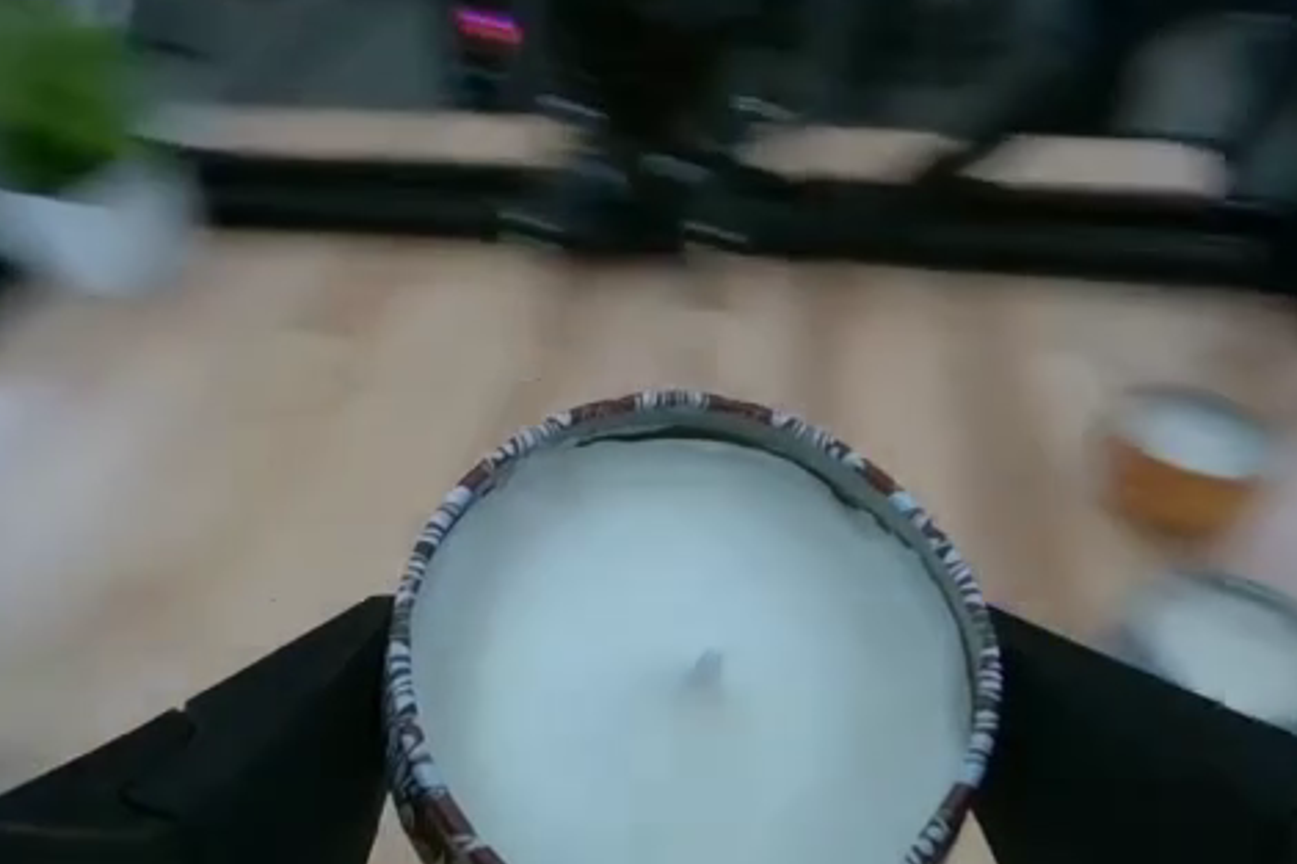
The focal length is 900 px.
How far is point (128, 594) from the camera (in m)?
0.354
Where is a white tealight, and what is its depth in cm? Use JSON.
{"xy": [691, 688], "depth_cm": 9.9}
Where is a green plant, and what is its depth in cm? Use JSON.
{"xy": [23, 78], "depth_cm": 42.9}
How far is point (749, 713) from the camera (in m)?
0.098
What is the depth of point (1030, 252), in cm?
47.7
